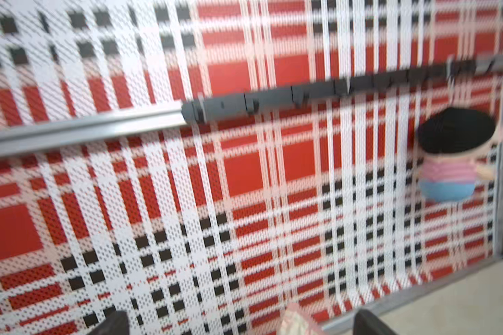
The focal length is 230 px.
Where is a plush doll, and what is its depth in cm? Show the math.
Position in the image: (458, 134)
Edge pixels: (460, 108), (463, 199)
Span in pixels = sqrt((463 - 460)^2 + (199 - 108)^2) = 91 px
Actual span: about 16.0 cm
Distance from the camera = focal length * actual span / span in pixels = 230 * 16.0 / 91 = 40.4 cm
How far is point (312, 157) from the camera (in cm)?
45.2
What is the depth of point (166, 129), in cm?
36.3
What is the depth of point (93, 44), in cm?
31.1
